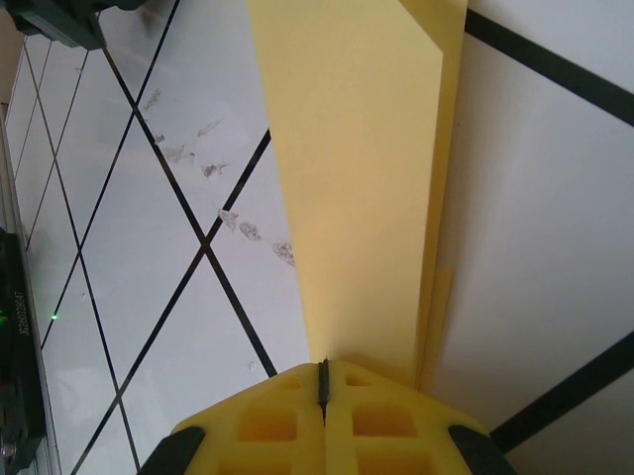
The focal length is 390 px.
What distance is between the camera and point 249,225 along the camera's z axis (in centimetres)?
12.7

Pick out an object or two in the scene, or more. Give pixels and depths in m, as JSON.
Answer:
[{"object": "paper", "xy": [357, 168], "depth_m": 0.090}]

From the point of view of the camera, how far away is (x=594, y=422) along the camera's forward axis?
63 millimetres

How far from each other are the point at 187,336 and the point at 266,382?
78mm

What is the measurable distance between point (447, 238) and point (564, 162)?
0.025 m

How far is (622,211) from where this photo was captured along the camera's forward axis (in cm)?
6.2

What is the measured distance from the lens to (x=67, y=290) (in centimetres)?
25.1

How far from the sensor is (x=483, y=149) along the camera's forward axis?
7.8cm

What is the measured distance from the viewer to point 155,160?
6.95 inches

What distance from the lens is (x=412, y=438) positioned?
60mm

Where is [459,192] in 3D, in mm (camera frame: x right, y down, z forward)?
(30, -10, 81)

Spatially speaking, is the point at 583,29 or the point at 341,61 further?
the point at 341,61

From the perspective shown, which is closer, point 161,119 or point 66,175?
point 161,119

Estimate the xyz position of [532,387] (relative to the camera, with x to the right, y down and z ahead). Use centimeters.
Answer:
(3.9, 2.6, 6.9)

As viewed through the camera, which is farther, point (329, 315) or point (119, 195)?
point (119, 195)

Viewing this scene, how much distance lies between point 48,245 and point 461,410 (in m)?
0.315

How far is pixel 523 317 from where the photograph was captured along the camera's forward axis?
7.1 cm

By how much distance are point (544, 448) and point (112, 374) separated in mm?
193
